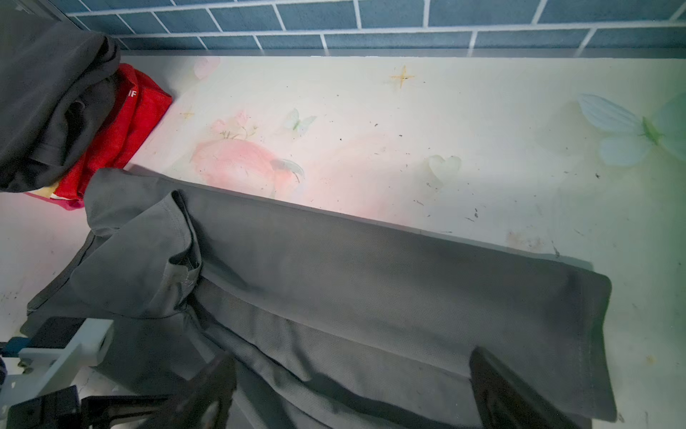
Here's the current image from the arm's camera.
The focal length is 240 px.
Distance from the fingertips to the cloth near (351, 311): 5.4 inches.
